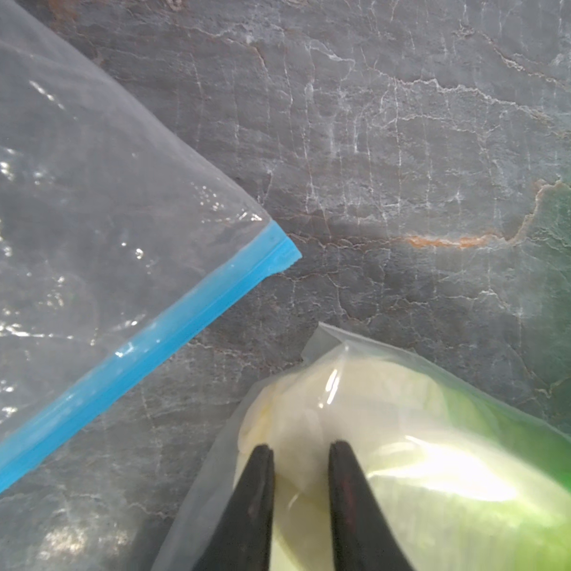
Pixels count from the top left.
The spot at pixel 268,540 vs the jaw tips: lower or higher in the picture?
lower

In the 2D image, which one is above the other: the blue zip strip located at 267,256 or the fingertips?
the blue zip strip located at 267,256

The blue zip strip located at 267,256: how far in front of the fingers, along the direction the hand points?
37 mm

